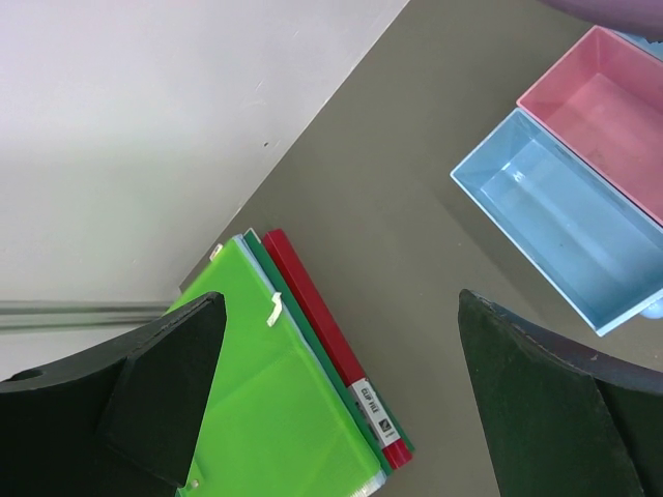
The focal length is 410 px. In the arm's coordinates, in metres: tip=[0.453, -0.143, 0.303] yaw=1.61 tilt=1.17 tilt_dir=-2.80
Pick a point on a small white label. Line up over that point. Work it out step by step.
Small white label: at (376, 411)
Going straight down, the gripper lands at: (516, 320)
Error right in the picture ≈ -0.146 m
Error up in the picture ≈ -0.093 m
Picture right, in the arm's axes = (cos(yaw), sin(yaw)) = (cos(1.61), sin(1.61)) = (-0.039, 0.999)
Picture up, in the arm's axes = (-sin(yaw), cos(yaw)) = (-0.999, -0.039)
Move = error right × picture right + error up × picture up = -0.146 × (-0.039, 0.999) + (-0.093) × (-0.999, -0.039) = (0.099, -0.142) m
Goal = tip + move = (0.453, -0.143) + (0.099, -0.142) = (0.552, -0.285) m
Length of the move = √(0.099² + (-0.142)²) = 0.173 m
Lined up before the move (within 0.02 m)? 0.173 ≥ 0.02, so no
